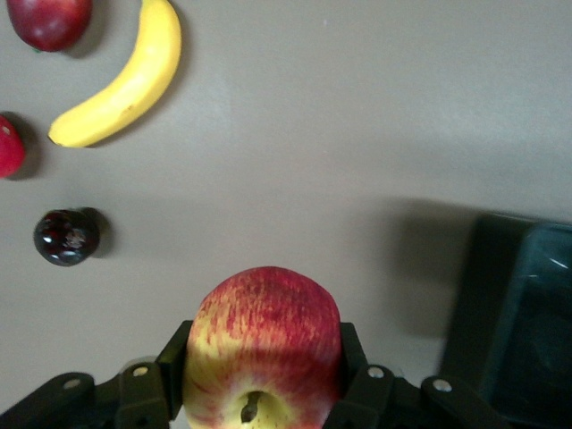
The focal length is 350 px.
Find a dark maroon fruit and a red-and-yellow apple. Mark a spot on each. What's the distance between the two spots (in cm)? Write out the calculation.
Dark maroon fruit: pixel (67, 237), depth: about 35.5 cm
Red-and-yellow apple: pixel (264, 344), depth: about 11.8 cm
Difference across the image: about 22.2 cm
Depth difference = 35.5 - 11.8 = 23.7 cm
Total distance = sqrt(difference across the image^2 + depth difference^2) = sqrt(22.2^2 + 23.7^2) = 32.5 cm
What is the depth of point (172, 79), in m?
0.36
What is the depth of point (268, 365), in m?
0.12
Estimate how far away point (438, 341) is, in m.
0.41
